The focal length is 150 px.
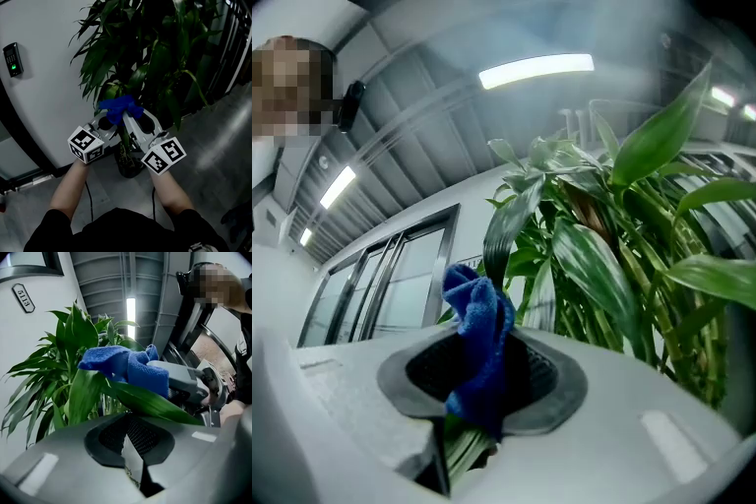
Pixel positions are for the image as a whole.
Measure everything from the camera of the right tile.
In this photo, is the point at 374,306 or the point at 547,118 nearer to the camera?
the point at 374,306

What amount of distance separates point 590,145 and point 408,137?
222.7cm

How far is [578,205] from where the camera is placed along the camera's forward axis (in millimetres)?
177

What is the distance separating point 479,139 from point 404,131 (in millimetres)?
965

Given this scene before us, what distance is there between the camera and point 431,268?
1099mm

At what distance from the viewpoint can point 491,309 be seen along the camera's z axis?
3.36 inches

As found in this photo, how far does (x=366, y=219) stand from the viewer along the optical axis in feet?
7.112

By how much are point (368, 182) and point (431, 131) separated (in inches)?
53.95

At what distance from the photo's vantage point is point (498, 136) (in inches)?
62.37

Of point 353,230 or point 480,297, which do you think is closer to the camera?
point 480,297

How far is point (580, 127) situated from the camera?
1.218m

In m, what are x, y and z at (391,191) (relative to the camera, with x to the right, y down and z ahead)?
(-1.794, -0.990, 1.896)

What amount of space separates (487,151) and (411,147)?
1033 mm

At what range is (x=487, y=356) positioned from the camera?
0.081 m

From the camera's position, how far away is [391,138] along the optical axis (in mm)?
1306

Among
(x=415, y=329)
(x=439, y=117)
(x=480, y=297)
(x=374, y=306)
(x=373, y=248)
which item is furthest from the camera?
(x=373, y=248)

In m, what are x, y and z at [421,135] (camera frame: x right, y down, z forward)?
(-1.002, -1.493, 1.415)
